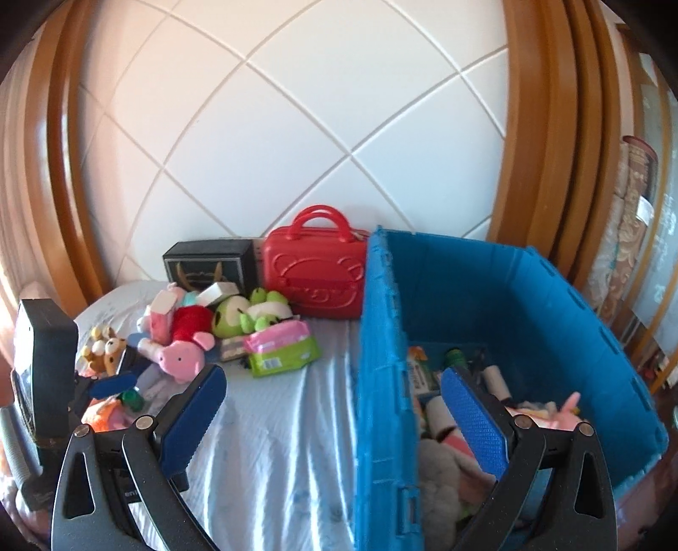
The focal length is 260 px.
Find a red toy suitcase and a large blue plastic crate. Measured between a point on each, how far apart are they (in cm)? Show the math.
Red toy suitcase: at (316, 266), depth ≈ 61.3 cm
Large blue plastic crate: at (434, 291), depth ≈ 58.4 cm
Gap in the image plane ≈ 28.3 cm
Depth gap = 61.3 - 58.4 = 2.9 cm
Total distance = √(gap in the image plane² + depth gap²) = √(28.3² + 2.9²) = 28.4 cm
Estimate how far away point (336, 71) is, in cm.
49.9
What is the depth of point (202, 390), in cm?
8.5
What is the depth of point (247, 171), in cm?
64.6
